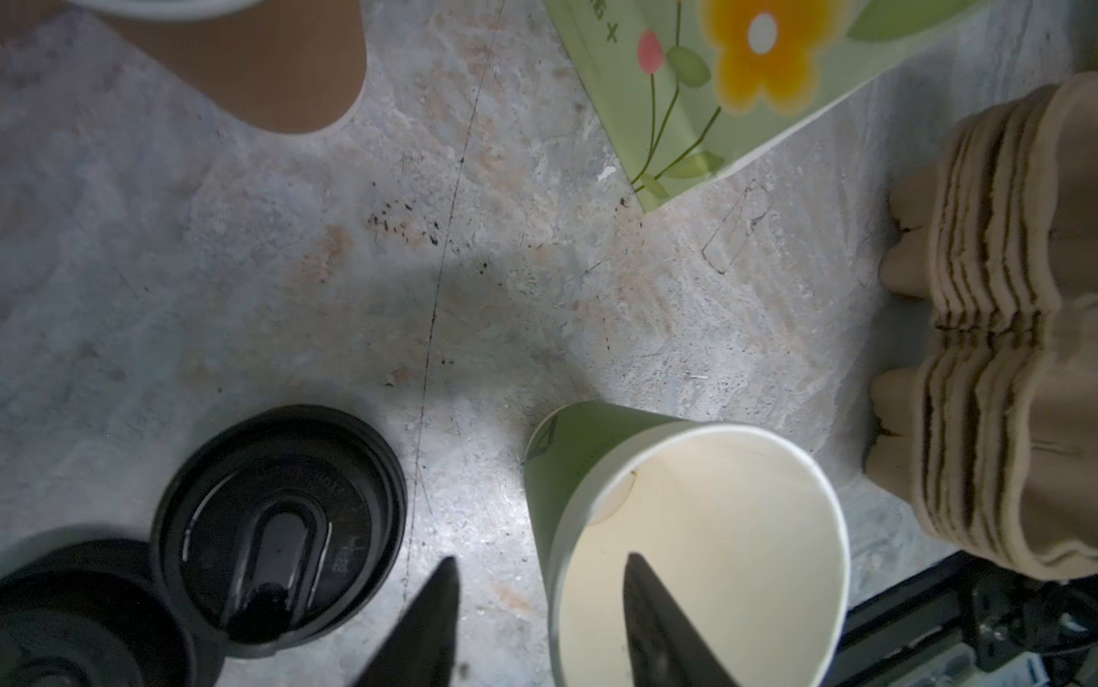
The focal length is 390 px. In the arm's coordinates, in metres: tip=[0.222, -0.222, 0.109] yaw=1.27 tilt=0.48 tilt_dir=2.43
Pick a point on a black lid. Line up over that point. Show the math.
Black lid: at (279, 516)
Going straight down, the gripper lands at: (537, 576)
Error right in the picture ≈ -0.085 m
Error up in the picture ≈ -0.007 m (as if seen from straight overhead; perspective puts the point's pixel above the landing spot)
Picture right, in the arm's axes = (cos(yaw), sin(yaw)) = (cos(1.27), sin(1.27)) = (0.296, 0.955)
Picture up, in the arm's axes = (-sin(yaw), cos(yaw)) = (-0.955, 0.296)
Move = error right × picture right + error up × picture up = -0.085 × (0.296, 0.955) + (-0.007) × (-0.955, 0.296) = (-0.018, -0.083) m
Target = tip + move = (0.222, -0.222) + (-0.018, -0.083) = (0.204, -0.305) m
Length of the move = √((-0.018)² + (-0.083)²) = 0.085 m
Lined up to begin with (within 0.02 m)? 0.085 ≥ 0.02, so no
